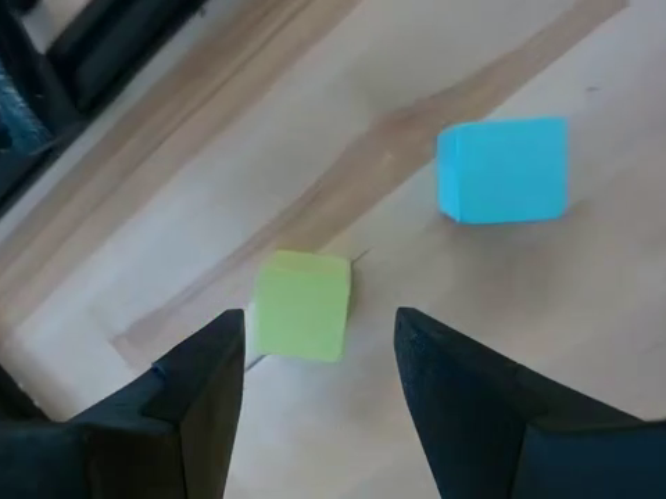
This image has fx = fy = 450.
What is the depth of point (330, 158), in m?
0.162
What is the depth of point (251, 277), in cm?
17.5
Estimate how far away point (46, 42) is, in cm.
16.2
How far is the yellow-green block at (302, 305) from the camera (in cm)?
14.5
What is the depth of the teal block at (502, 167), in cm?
12.9
